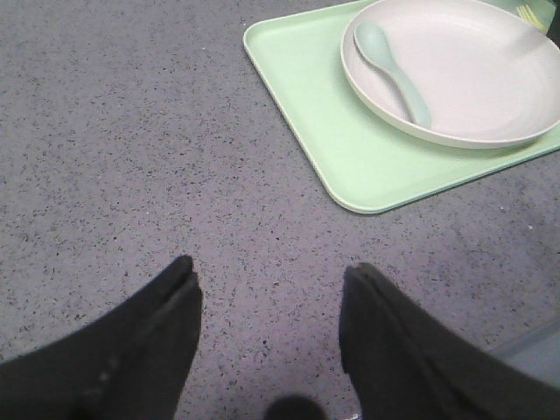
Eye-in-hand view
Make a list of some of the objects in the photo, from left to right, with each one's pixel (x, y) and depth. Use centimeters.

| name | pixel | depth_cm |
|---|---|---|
| light green tray | [366, 164] | 37.6 |
| pale green spoon | [370, 40] | 45.5 |
| white plate | [487, 78] | 44.9 |

